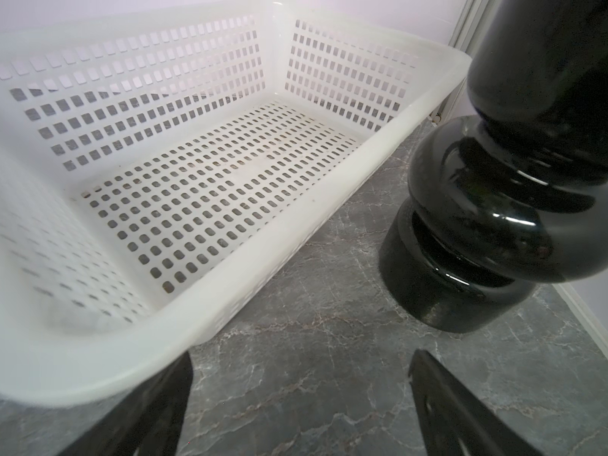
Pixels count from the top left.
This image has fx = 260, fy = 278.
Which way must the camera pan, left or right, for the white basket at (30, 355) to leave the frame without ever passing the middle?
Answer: right
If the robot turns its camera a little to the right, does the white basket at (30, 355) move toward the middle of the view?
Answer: no
